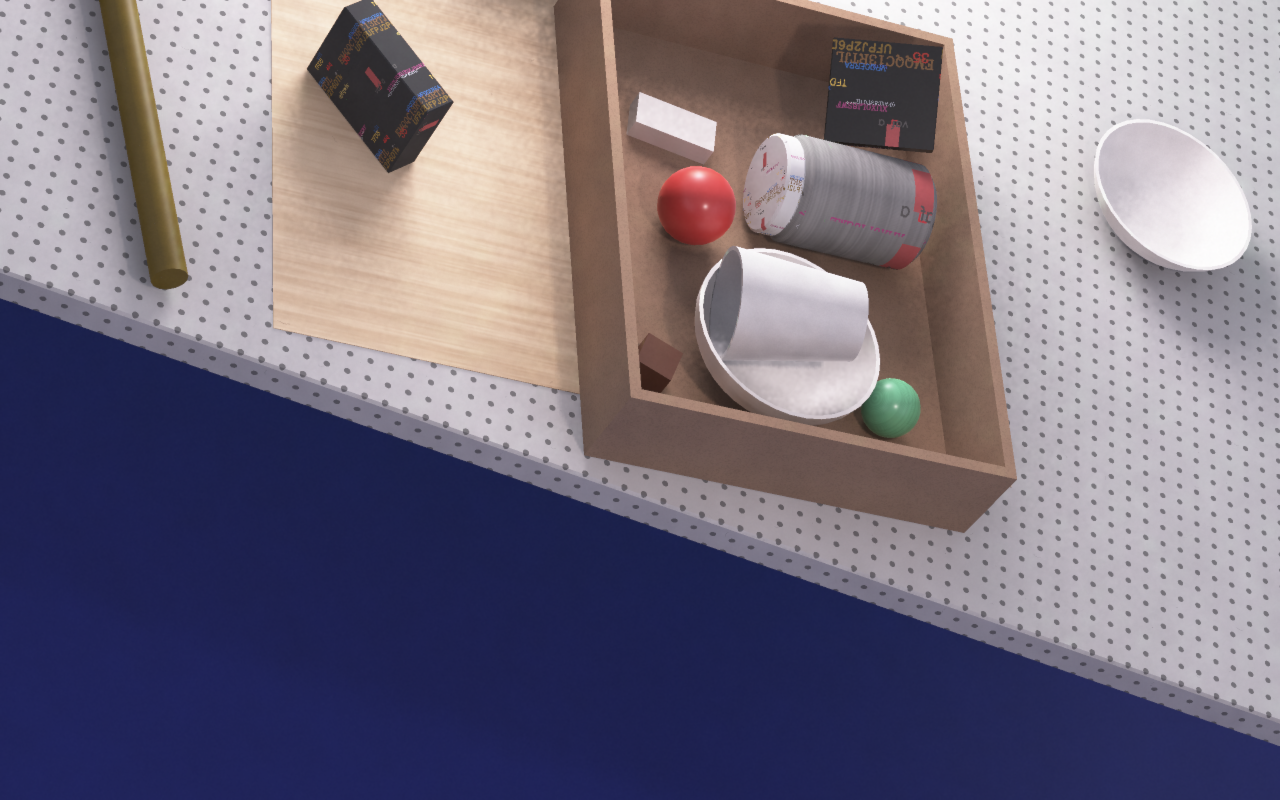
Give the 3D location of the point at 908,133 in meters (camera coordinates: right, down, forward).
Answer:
(0.196, -0.195, 2.664)

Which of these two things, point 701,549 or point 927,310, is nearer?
point 927,310

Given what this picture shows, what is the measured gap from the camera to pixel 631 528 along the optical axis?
3284 mm

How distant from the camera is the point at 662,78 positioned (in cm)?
272.2

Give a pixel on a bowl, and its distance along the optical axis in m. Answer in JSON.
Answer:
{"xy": [1170, 197], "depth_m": 2.901}

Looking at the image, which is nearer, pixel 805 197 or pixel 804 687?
pixel 805 197

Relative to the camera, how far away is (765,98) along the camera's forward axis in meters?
2.759

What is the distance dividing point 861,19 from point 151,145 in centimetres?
59.1

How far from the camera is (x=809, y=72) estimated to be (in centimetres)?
278.8

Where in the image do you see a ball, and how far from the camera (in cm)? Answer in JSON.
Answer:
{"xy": [696, 205], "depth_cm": 259.7}

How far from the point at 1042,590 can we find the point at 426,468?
0.773 m

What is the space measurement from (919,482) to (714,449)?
0.509 ft

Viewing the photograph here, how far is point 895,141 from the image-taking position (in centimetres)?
266.5

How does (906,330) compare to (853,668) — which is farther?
(853,668)

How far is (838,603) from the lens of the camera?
10.972ft

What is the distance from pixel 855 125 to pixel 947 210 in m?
0.104

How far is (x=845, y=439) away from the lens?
8.214 feet

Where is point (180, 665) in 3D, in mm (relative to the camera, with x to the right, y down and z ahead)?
(-377, 218, 2995)

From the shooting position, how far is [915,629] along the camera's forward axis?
3.368 m
